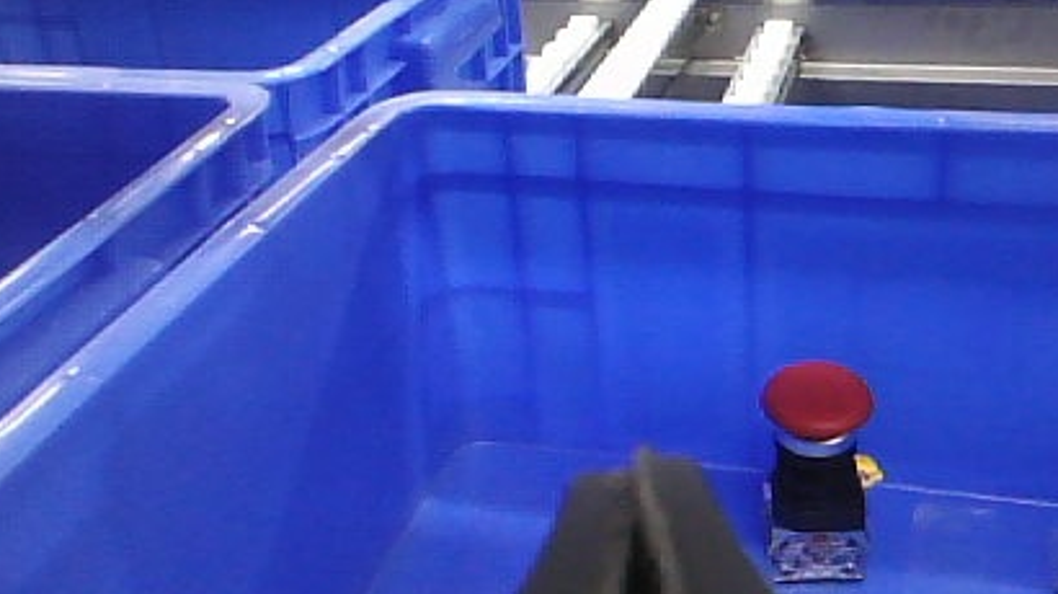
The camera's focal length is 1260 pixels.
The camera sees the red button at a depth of 423 millimetres.
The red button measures 37 millimetres across.
